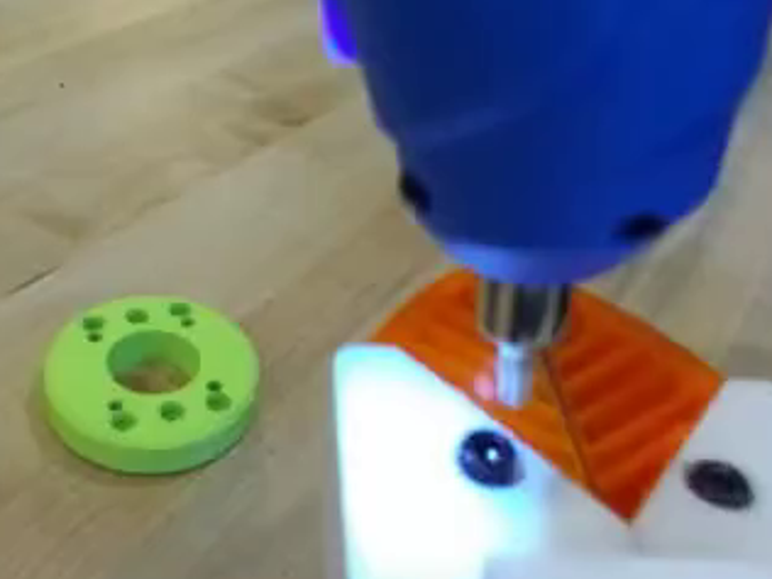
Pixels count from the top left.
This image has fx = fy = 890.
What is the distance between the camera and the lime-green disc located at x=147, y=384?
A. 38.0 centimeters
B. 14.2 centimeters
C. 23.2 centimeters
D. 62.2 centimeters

A.

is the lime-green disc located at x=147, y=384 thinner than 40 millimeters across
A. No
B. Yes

A.

